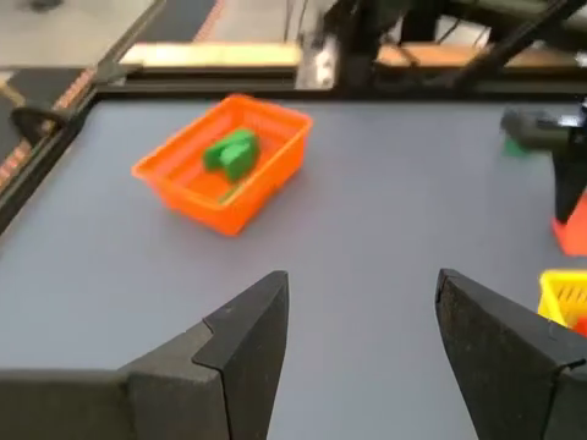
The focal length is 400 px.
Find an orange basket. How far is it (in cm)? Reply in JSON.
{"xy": [215, 212], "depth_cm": 35.0}
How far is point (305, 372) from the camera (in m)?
0.30
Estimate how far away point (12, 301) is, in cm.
34.8
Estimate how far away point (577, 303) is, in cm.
29.7
